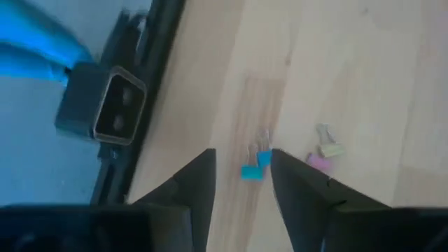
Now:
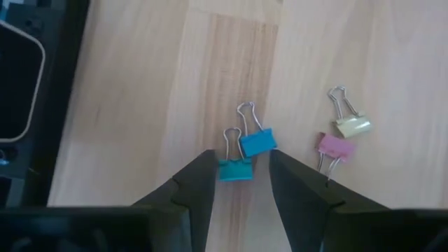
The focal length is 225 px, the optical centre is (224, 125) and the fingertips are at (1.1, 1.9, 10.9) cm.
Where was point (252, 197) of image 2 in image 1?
[260, 196]
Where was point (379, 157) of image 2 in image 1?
[349, 171]
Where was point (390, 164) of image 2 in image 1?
[357, 176]
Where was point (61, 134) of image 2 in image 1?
[143, 142]
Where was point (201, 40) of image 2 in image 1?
[236, 89]
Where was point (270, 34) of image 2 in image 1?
[280, 88]
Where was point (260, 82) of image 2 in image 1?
[272, 118]
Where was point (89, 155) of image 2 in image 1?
[162, 156]
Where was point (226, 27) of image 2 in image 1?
[252, 82]
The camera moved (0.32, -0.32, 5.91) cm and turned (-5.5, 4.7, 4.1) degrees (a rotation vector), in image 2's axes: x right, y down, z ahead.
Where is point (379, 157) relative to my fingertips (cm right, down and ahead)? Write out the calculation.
Same point in image 1: (349, 171)
Lens distortion: small
Without the rotation = (349, 171) rotated by (5.5, -4.7, -4.1) degrees = (326, 140)
Parallax in x = 326 − 379 = -53 px
Pixels from centre = 326 − 224 = 102 px
Depth = (focal length × move right − pixels from centre × move ahead) ÷ parallax = (225 × 0.32 − 102 × 5.91) ÷ (-53) = (72 − 602.82) ÷ (-53) = -530.82 ÷ (-53) = 10.0 cm
Right of the camera = (x − centre x) × depth ÷ focal length = (379 − 224) × 10.0 ÷ 225 = 6.9 cm
Down from the camera = (y − centre y) × depth ÷ focal length = (157 − 125) × 10.0 ÷ 225 = 1.4 cm
From the fingertips = (right, down, depth) − fingertips = (6.9, 1.4, 10.0) − (1.1, 1.9, 10.9) = (5.8, -0.5, -0.9) cm
Is that point where the fingertips would close? no
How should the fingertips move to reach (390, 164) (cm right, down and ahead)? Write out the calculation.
Same point in image 1: (357, 176)
Lens distortion: small
Without the rotation = (357, 176) rotated by (5.5, -4.7, -4.1) degrees = (334, 144)
Parallax in x = 334 − 390 = -56 px
Pixels from centre = 334 − 224 = 110 px
Depth = (focal length × move right − pixels from centre × move ahead) ÷ parallax = (225 × 0.32 − 110 × 5.91) ÷ (-56) = (72 − 650.1) ÷ (-56) = -578.1 ÷ (-56) = 10.3 cm
Right of the camera = (x − centre x) × depth ÷ focal length = (390 − 224) × 10.3 ÷ 225 = 7.6 cm
Down from the camera = (y − centre y) × depth ÷ focal length = (164 − 125) × 10.3 ÷ 225 = 1.8 cm
From the fingertips = (right, down, depth) − fingertips = (7.6, 1.8, 10.3) − (1.1, 1.9, 10.9) = (6.5, -0.1, -0.6) cm
Is that point where the fingertips would close? no
